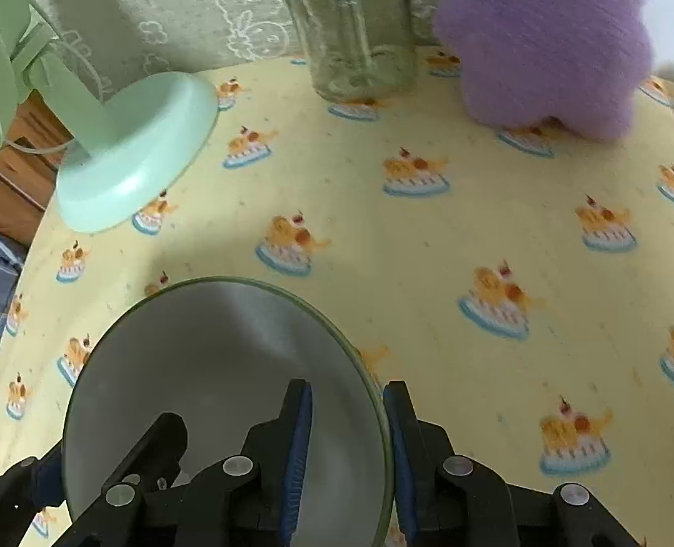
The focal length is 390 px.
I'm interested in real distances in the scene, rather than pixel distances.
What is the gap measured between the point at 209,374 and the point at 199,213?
123 millimetres

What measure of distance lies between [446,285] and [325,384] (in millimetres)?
88

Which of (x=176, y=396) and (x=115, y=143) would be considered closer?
(x=176, y=396)

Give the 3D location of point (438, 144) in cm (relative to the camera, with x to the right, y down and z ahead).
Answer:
(6.3, -8.1, 22.5)

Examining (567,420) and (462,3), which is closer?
(567,420)

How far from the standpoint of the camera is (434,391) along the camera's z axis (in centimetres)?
16.6

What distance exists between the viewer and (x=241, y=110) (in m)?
0.277

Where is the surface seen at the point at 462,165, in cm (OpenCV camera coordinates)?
(7.4, -6.5, 21.5)

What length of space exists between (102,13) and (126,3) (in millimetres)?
32

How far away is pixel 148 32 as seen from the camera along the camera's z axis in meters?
0.285

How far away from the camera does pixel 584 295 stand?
16.8 cm

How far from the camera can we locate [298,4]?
0.185 m

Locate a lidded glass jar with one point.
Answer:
(348, 5)

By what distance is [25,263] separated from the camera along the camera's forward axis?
272 mm

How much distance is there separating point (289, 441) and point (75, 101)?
296 mm

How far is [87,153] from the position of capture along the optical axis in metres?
0.277

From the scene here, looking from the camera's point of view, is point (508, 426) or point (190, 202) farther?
point (190, 202)

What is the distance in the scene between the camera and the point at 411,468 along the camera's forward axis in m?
0.079

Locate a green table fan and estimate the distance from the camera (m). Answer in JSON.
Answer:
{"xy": [129, 149], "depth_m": 0.263}
